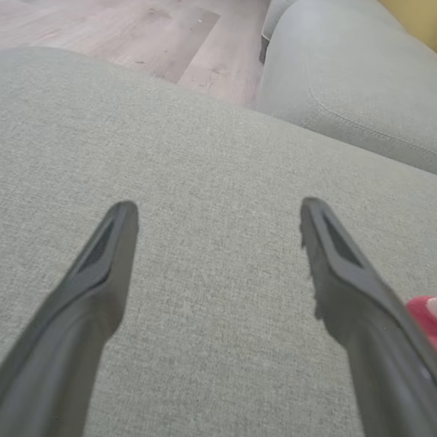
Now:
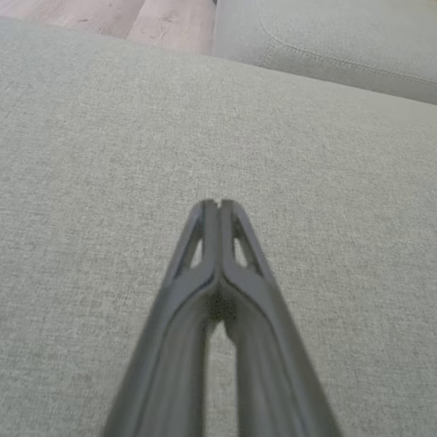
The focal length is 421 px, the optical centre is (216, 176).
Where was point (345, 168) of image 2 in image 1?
[383, 229]
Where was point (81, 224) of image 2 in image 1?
[166, 241]
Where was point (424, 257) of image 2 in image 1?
out of view
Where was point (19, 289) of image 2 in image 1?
hidden
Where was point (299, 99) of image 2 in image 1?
[344, 163]
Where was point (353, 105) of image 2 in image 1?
[392, 175]
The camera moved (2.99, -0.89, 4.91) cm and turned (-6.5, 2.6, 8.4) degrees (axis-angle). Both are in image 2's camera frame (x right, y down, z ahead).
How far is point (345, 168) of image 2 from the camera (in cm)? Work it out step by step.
Same point in image 1: (383, 229)
Lens distortion: small
With the camera's turn undone = (383, 229) rotated by (6.5, -2.6, -8.4) degrees = (363, 158)
Shift in x = 363 - 345 = 18 px
Pixels from centre = 363 - 216 = 147 px
Depth = (focal length × move right - pixels from centre × move ahead) / shift = (421 × 2.99 - 147 × 4.91) / 18 = (1258.79 - 721.77) / 18 = 537.02 / 18 = 29.8 cm
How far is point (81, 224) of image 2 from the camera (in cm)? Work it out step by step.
Same point in image 1: (166, 241)
Lens distortion: small
With the camera's turn undone = (166, 241) rotated by (6.5, -2.6, -8.4) degrees = (154, 201)
Shift in x = 154 - 81 = 73 px
Pixels from centre = 154 - 216 = -62 px
Depth = (focal length × move right - pixels from centre × move ahead) / shift = (421 × 2.99 - (-62) × 4.91) / 73 = (1258.79 - (-304.42)) / 73 = 1563.21 / 73 = 21.4 cm
